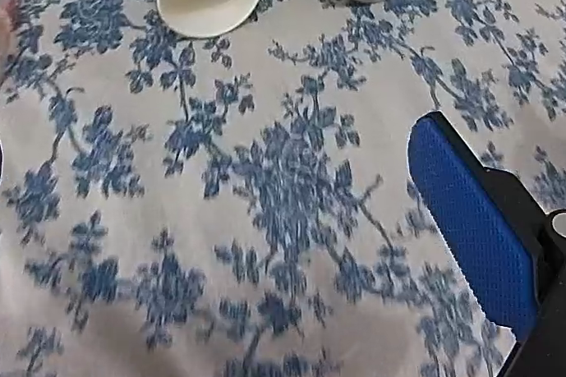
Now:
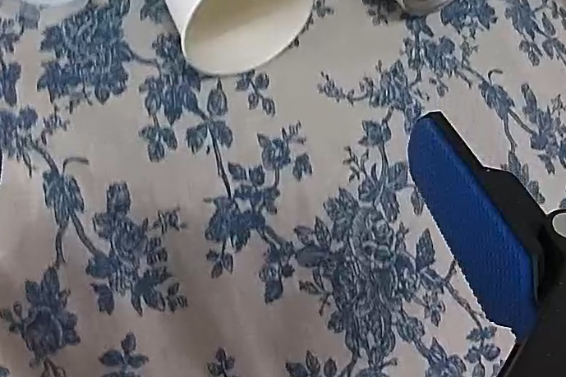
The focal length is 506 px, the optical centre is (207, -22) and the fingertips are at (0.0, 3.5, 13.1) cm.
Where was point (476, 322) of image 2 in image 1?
[386, 241]
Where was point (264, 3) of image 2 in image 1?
out of view
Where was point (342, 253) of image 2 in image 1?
[270, 169]
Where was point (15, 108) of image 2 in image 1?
[36, 55]
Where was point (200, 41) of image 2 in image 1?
[177, 12]
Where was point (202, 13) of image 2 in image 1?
out of view
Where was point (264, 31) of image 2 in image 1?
[230, 9]
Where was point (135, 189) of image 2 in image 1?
[117, 110]
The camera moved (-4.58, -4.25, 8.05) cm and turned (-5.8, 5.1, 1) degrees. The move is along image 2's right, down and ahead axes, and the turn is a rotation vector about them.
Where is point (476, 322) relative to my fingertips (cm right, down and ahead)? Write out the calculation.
Same point in image 1: (386, 241)
Lens distortion: too large to triangulate
Depth: about 16.1 cm
Right of the camera: about 11.9 cm
Down from the camera: about 15.2 cm
Offset = (right, down, depth) - fingertips = (11.9, 15.2, 16.1) - (0.0, 3.5, 13.1) = (11.9, 11.7, 3.0) cm
Would closing now pinch that exact spot? no
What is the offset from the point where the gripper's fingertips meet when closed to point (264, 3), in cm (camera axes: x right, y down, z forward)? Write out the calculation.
Same point in image 1: out of view, so can't triangulate
Depth: about 24.3 cm
Right of the camera = (x - centre x) * depth / focal length = (264 - 207) * 24.3 / 506 = 2.7 cm
Down from the camera = (y - centre y) * depth / focal length = (3 - (-22)) * 24.3 / 506 = 1.2 cm
Offset = (right, down, depth) - fingertips = (2.7, 1.2, 24.3) - (0.0, 3.5, 13.1) = (2.7, -2.3, 11.2) cm
Would closing now pinch that exact spot? no
